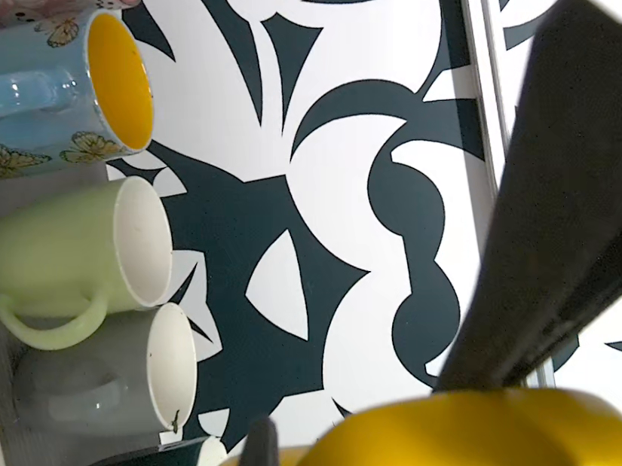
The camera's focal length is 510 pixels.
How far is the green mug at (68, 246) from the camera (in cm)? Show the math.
True size ≈ 8.6 cm
Edge pixels: (49, 199), (100, 324)
Size in pixels = √((100 - 49)² + (324 - 199)²) = 135 px
Depth = focal length × true size / size in pixels = 510 × 8.6 / 135 = 32.5 cm
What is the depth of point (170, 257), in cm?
38.0
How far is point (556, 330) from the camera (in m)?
0.082
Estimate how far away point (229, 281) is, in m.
0.566
